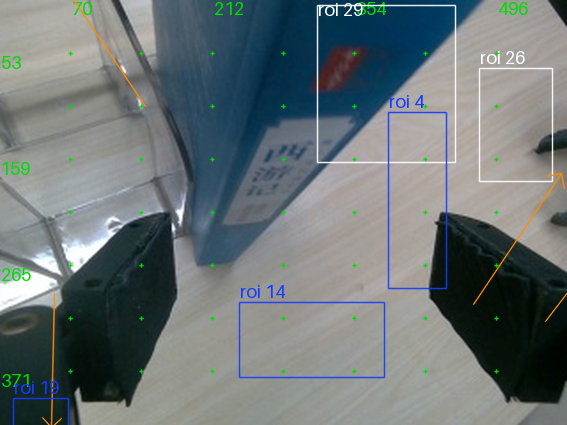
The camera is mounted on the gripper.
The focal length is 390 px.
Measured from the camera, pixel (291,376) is 26 centimeters away.
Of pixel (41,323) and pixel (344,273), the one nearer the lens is pixel (41,323).
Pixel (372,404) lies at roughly 27 centimeters from the camera.
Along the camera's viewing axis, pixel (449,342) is 31 centimeters out.
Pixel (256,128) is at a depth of 8 centimeters.
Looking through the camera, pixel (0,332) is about 6 centimeters away.
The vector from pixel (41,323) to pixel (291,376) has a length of 23 centimeters.
